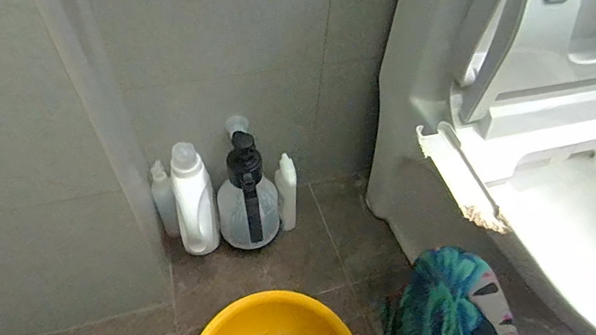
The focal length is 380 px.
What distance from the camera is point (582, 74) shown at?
27.38 inches

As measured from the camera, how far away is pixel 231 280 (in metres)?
0.884

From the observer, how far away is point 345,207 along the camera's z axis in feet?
3.277

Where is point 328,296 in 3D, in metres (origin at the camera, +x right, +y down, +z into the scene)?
(0.072, 0.301, 0.884)

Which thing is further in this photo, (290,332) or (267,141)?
(267,141)

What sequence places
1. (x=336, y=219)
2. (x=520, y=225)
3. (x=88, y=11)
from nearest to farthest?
(x=88, y=11)
(x=520, y=225)
(x=336, y=219)

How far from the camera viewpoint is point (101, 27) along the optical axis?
23.99 inches

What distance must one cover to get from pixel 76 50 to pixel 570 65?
0.804 m

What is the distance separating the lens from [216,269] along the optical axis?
88.6cm

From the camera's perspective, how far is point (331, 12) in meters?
0.718

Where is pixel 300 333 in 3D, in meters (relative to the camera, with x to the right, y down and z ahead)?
(0.006, 0.343, 0.781)

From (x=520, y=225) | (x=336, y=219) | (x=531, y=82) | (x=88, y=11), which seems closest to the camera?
(x=88, y=11)

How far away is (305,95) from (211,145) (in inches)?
9.33

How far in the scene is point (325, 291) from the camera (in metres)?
0.893

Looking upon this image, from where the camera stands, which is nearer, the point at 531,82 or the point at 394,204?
the point at 531,82

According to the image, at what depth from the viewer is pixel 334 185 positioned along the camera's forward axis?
1001 mm

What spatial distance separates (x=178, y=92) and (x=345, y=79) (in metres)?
0.354

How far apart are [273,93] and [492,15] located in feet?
1.473

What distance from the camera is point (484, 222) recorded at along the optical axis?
0.511 metres

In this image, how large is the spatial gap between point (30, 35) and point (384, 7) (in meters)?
0.588

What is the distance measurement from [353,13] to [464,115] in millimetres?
293

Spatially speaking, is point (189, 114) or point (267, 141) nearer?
point (189, 114)

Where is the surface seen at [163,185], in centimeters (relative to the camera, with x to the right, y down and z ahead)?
(-29.4, 3.9, 82.3)
